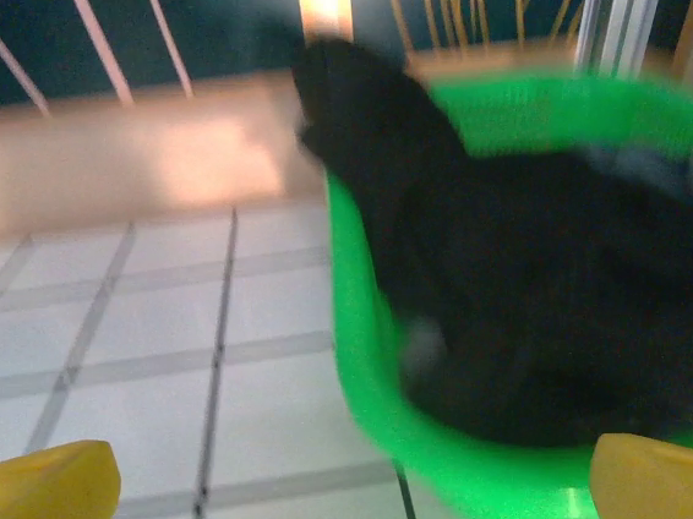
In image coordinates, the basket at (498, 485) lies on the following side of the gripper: right.
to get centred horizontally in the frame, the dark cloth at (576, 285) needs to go left.
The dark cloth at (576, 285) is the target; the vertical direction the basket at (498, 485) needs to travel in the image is up.
